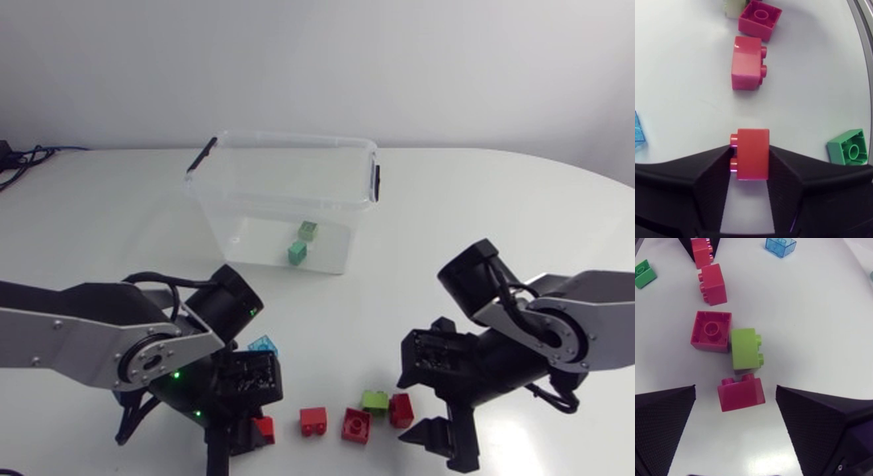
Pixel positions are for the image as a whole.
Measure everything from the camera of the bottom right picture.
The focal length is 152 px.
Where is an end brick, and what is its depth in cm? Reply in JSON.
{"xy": [740, 392], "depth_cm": 10.5}
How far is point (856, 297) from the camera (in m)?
0.164
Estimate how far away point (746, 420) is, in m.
0.128
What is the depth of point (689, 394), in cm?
9.7
